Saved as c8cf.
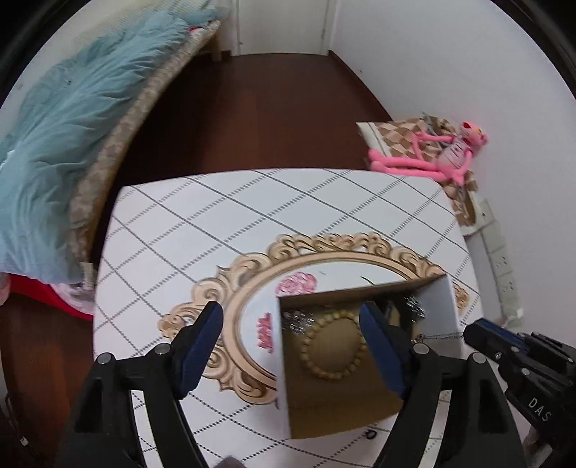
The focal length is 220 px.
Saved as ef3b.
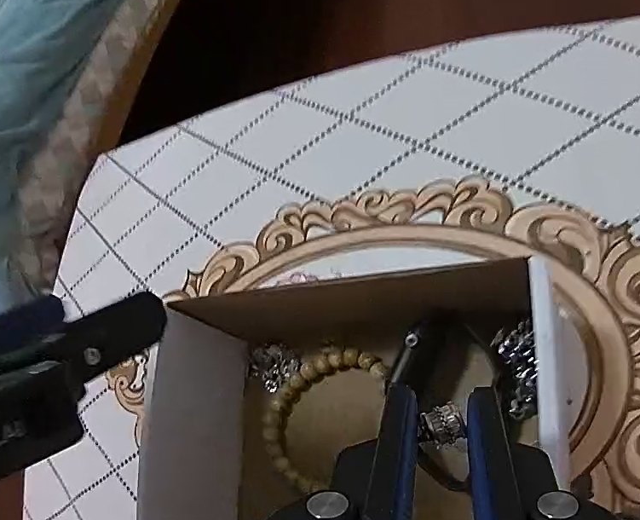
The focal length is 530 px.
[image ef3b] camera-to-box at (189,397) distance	10.0 in.
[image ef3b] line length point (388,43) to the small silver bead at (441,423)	37.5 in.
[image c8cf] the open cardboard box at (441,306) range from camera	7.4 in.
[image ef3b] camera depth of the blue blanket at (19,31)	21.9 in.
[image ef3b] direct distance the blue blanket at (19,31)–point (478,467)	28.2 in.
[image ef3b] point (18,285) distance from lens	19.7 in.
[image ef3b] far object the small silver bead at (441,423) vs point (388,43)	Point (388,43).
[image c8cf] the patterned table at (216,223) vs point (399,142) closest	The patterned table at (216,223).
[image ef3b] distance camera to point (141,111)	53.7 in.
